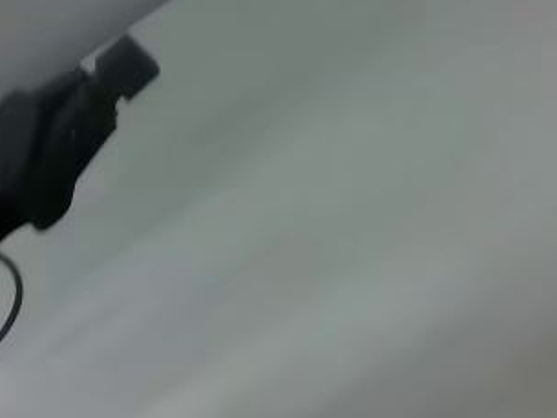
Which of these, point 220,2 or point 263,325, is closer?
point 263,325

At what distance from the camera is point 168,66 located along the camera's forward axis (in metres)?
0.73

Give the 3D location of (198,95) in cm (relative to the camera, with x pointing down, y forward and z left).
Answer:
(-7.2, 69.9, 5.1)

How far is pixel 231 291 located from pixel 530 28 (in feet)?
0.71

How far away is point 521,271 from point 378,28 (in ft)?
0.72

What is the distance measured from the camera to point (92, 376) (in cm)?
57.1

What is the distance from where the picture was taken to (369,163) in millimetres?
591

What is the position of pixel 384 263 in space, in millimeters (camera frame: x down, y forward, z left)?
(26, 540, -51)

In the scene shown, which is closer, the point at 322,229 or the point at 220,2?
the point at 322,229

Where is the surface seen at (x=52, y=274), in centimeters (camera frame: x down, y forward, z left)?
(3.9, 64.0, 13.2)

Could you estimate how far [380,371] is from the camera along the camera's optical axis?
49.6 cm

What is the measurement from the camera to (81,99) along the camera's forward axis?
473 mm

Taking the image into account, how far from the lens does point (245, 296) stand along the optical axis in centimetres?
56.3

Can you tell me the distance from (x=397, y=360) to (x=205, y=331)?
4.30 inches

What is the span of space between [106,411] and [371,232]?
0.16 m

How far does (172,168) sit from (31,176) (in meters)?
0.22

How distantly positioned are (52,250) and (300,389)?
0.699 ft

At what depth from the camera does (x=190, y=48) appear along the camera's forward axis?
0.74m

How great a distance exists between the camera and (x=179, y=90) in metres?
0.71

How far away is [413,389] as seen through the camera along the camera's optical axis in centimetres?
48.3

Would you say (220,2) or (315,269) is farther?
(220,2)
